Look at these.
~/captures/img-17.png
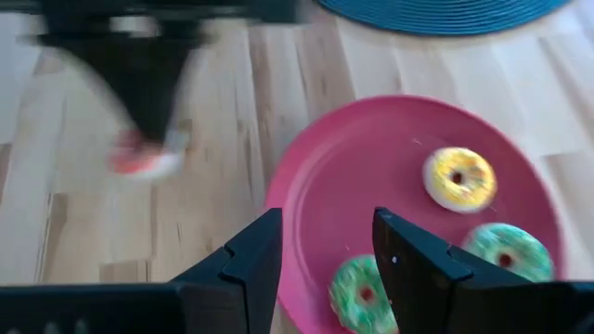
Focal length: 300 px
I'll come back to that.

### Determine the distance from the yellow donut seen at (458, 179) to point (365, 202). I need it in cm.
6.9

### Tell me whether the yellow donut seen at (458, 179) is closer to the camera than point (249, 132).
Yes.

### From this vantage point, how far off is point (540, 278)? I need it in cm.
18.1

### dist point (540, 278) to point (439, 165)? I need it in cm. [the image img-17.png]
9.0

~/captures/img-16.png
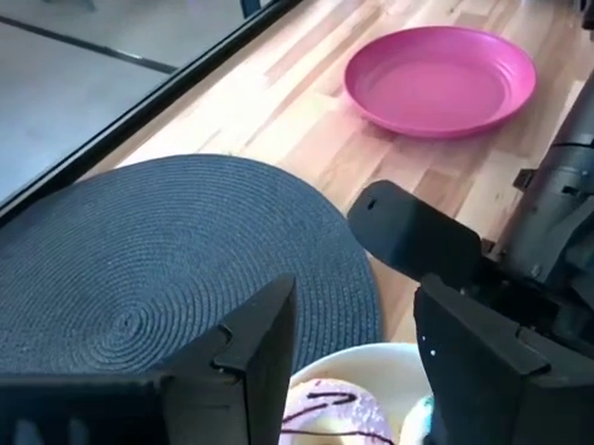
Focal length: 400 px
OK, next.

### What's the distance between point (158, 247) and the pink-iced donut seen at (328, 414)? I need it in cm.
22.3

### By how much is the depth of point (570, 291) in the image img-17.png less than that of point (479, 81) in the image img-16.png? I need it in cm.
41.9

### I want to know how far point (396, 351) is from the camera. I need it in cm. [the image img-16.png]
26.0

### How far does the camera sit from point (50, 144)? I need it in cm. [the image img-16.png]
197.6

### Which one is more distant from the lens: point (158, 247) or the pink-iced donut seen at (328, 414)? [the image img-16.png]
point (158, 247)

